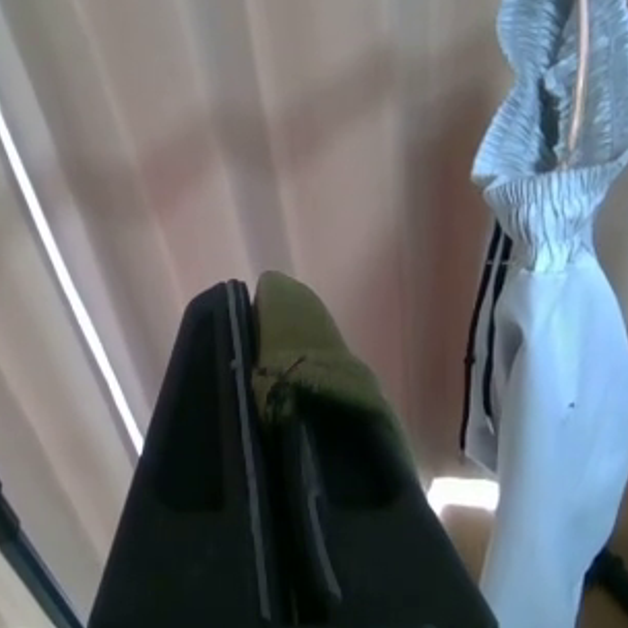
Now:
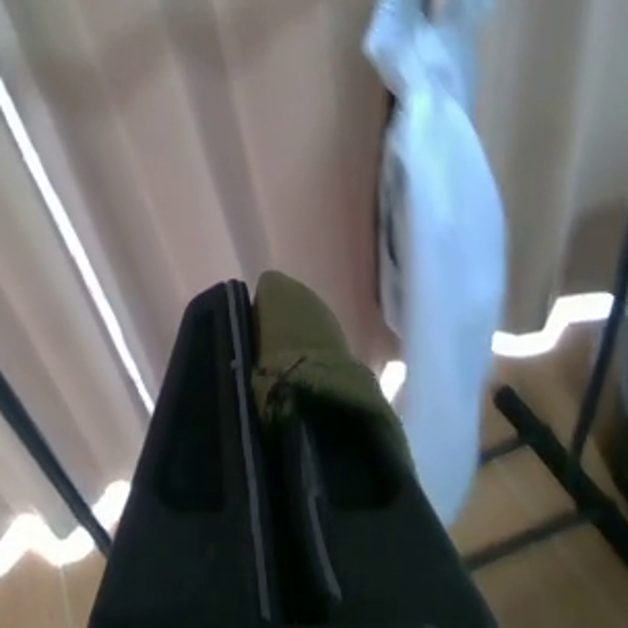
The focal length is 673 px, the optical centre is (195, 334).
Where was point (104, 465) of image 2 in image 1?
hidden
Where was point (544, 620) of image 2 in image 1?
out of view
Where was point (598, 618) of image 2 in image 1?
out of view
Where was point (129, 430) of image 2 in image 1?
hidden
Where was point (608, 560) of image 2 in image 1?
out of view
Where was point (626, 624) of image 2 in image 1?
out of view
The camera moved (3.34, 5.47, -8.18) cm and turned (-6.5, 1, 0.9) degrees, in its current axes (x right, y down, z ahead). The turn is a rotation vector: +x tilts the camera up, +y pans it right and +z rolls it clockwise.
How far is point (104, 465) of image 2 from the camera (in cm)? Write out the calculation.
In image 1: hidden, so can't triangulate
Estimated depth ~ 106.9 cm
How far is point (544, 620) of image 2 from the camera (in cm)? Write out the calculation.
In image 1: out of view, so can't triangulate
Estimated depth ~ 101.1 cm
